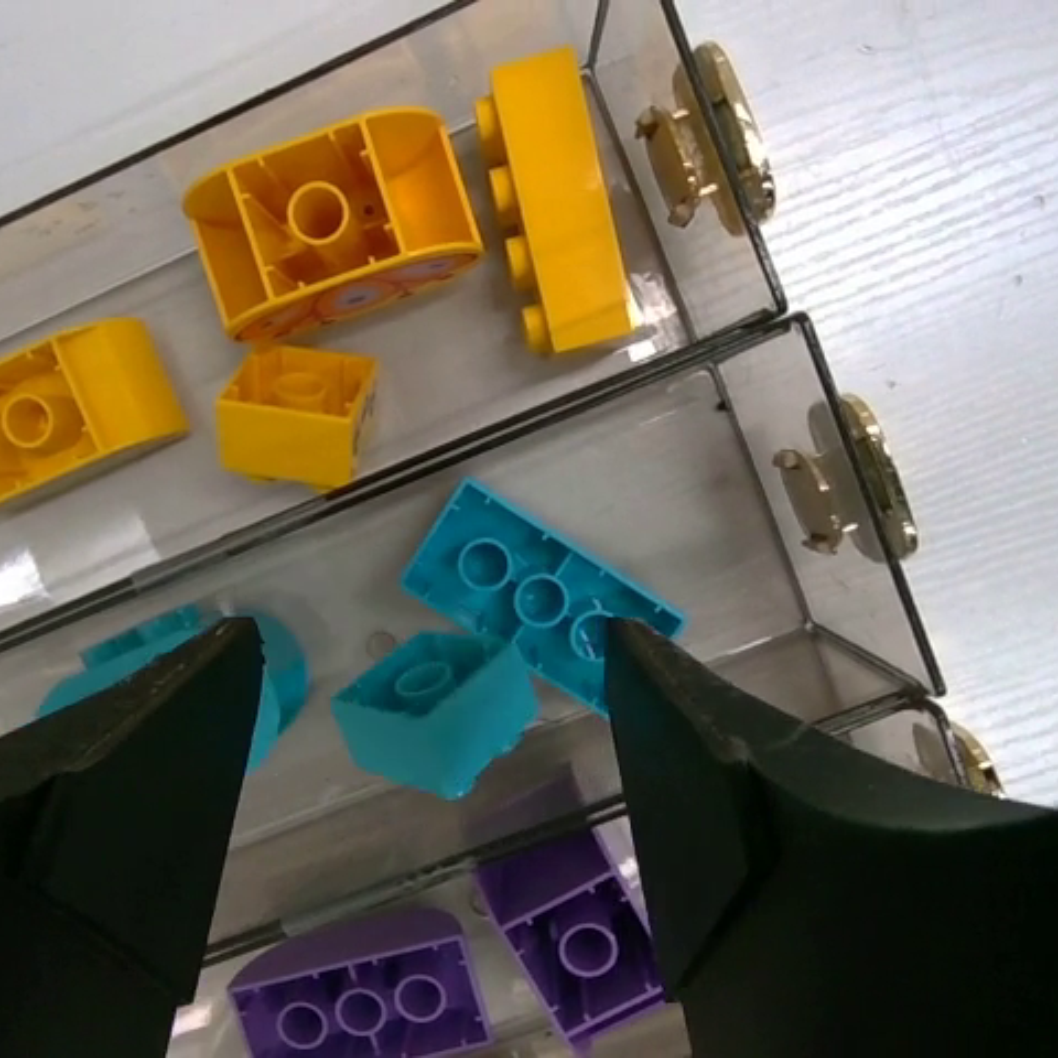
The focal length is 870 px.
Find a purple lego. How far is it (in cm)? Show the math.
Location: (378, 986)
Opposite edges: (242, 1021), (470, 973)
Span in pixels = √((470 − 242)² + (1021 − 973)²) = 233 px
Physical span ≈ 6.1 cm
Distance from the camera = focal length × physical span / span in pixels = 870 × 6.1 / 233 = 22.8 cm
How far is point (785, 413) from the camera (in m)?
0.187
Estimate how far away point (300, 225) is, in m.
0.185
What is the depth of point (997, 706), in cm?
22.9
